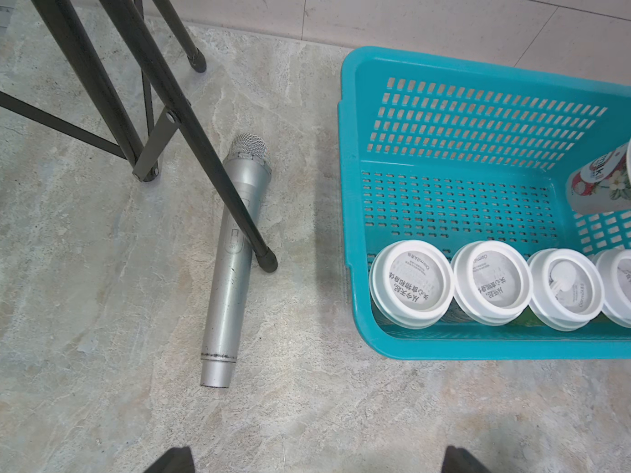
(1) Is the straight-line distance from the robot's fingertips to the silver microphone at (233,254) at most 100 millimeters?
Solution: no
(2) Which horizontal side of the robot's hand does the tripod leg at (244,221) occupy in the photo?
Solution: left
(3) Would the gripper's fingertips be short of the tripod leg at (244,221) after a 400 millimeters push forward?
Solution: no
